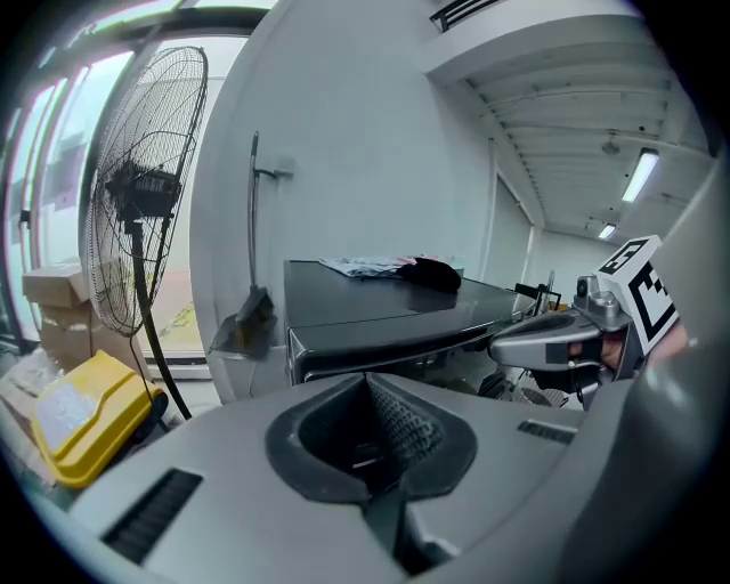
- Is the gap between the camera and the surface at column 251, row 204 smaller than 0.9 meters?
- Yes.
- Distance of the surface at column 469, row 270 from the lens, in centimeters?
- 174.7 centimeters.
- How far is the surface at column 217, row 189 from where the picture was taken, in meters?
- 0.514 meters.
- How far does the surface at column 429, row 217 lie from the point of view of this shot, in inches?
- 46.6 inches.
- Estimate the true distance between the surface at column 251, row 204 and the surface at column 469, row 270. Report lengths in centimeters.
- 200.9 centimeters.
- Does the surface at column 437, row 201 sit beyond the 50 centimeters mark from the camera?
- Yes.
